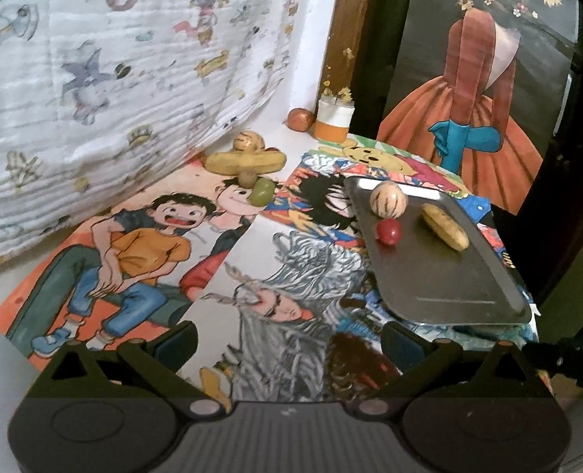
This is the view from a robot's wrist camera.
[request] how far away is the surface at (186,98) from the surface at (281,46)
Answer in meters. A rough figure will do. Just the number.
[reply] 0.29
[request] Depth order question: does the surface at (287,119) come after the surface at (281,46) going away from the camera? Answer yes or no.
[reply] Yes.
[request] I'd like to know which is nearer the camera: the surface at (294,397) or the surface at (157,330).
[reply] surface at (294,397)
